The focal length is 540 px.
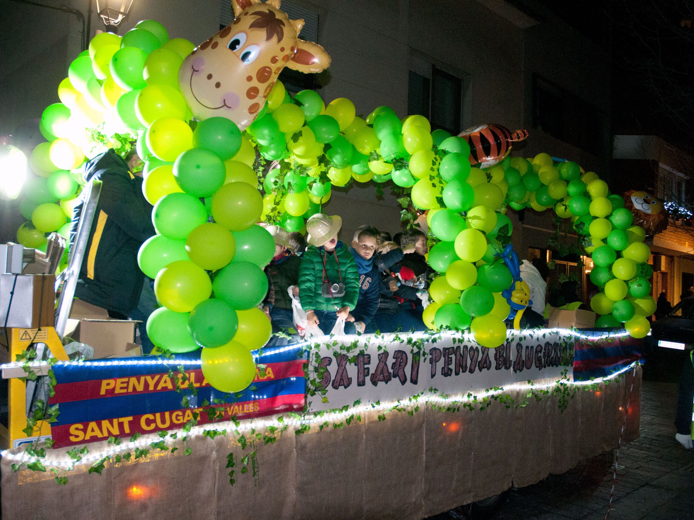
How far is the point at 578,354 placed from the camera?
20.0 feet

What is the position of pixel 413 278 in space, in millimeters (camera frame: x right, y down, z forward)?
(764, 207, 6185)

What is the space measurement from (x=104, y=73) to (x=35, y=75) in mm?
5171

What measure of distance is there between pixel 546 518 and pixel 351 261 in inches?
115

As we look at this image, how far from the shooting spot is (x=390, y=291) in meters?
5.95

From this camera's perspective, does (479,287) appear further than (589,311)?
No

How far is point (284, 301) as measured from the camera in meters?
5.40

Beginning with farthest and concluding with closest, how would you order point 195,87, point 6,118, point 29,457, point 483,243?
point 6,118, point 483,243, point 195,87, point 29,457

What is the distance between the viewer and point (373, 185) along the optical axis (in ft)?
31.3

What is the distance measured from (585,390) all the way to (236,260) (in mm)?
4741

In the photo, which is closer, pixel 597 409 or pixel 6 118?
pixel 597 409

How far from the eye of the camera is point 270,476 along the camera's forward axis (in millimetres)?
3464

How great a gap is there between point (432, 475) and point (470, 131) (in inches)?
143

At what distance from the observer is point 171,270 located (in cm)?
290

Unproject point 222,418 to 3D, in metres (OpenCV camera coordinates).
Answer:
(-0.75, 0.96, 3.28)

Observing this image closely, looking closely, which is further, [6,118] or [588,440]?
[6,118]

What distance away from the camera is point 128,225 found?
3783 millimetres

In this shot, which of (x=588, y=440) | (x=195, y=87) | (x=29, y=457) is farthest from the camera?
(x=588, y=440)

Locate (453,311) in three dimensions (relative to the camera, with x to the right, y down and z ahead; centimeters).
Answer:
(97, 47, 491)

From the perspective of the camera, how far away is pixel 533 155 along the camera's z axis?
1386cm

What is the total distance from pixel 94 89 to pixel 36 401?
7.58 feet

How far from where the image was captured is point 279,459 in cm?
354

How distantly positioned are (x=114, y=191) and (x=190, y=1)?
496cm
